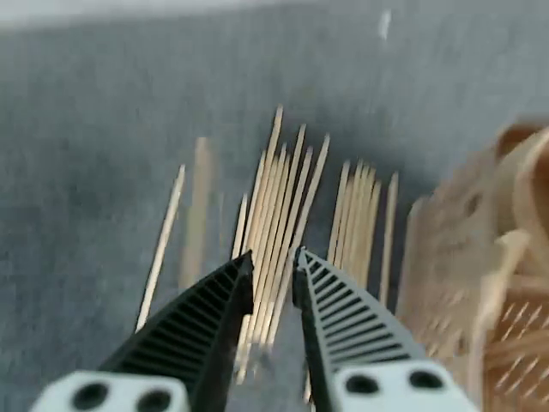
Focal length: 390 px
Estimate, in the real 3D scene, the distance from the point at (536, 19) to the point at (80, 303).
Options: 18 inches | 8 inches | 4 inches
18 inches
Where along the depth axis is the point at (214, 313), counting from the camera?
Options: 7 inches | 4 inches
4 inches
What's the range from the camera to the point at (249, 169)?
Options: 13 inches | 2 inches | 4 inches | 7 inches
13 inches
How much distance separates the camera from the point at (147, 198)?
Options: 22 inches | 14 inches
14 inches
How much distance separates the camera from the point at (80, 303)?
Options: 6 inches | 13 inches
13 inches
The point at (316, 211) and the point at (214, 313): distance?
Options: 3 inches | 5 inches | 2 inches | 9 inches
9 inches
